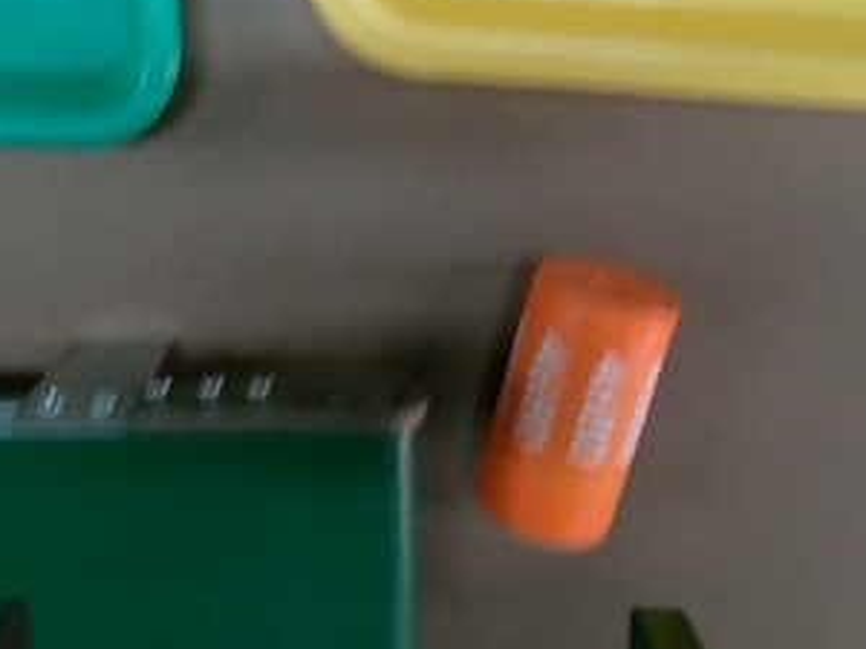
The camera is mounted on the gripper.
**Question:** Based on the image, is the orange cylinder less than 2.6 inches across? (Y/N)
**Answer:** Y.

**Question:** If the camera stays put, does the orange cylinder need to go right or left to end up horizontally centred?
**Answer:** left

